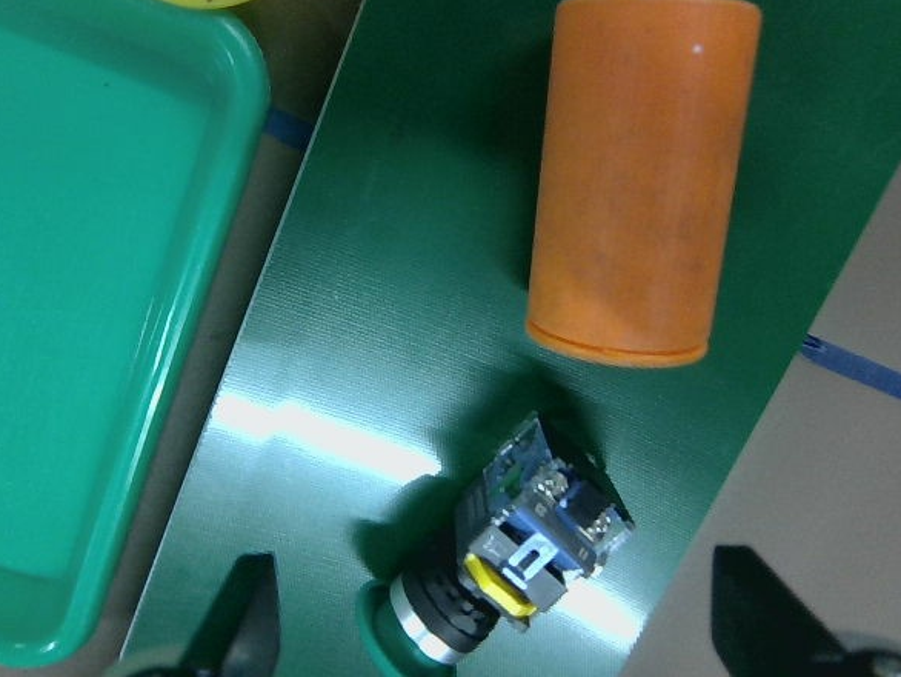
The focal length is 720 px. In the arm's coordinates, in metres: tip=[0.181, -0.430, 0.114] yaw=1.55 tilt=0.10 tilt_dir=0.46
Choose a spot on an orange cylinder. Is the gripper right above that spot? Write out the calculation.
Orange cylinder: at (651, 70)
Where the gripper would land: (477, 508)
Gap right in the picture ≈ 0.035 m
Gap up in the picture ≈ 0.107 m
Picture right, in the arm's axes = (cos(yaw), sin(yaw)) = (cos(1.55), sin(1.55)) = (0.021, 1.000)
Picture up, in the arm's axes = (-sin(yaw), cos(yaw)) = (-1.000, 0.021)
Move = gap right × picture right + gap up × picture up = 0.035 × (0.021, 1.000) + 0.107 × (-1.000, 0.021) = (-0.106, 0.037) m
Goal = tip + move = (0.181, -0.430) + (-0.106, 0.037) = (0.075, -0.393) m
Distance to move = √((-0.106)² + 0.037²) = 0.112 m
Lined up (within 0.02 m)? 0.112 ≥ 0.02, so no
